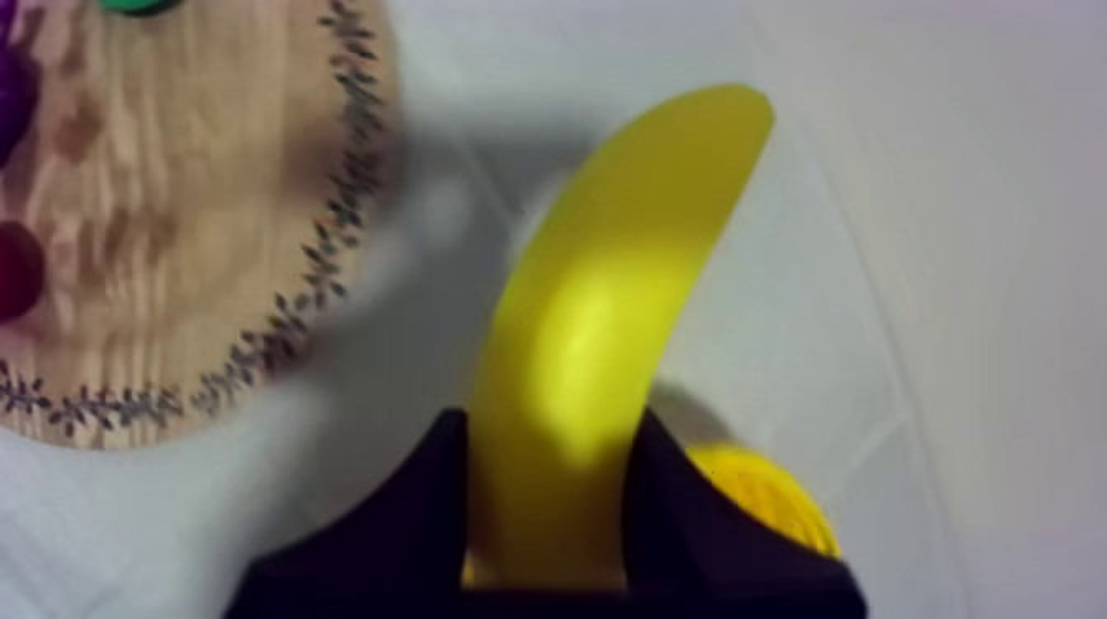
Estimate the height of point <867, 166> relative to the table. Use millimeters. Approx. 29 mm.
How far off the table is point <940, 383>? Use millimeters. Approx. 26 mm.
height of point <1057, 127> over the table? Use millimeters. Approx. 157 mm.
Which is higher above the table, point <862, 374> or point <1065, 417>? Point <1065, 417>.
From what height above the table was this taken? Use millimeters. Approx. 306 mm.
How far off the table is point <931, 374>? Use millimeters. Approx. 21 mm.
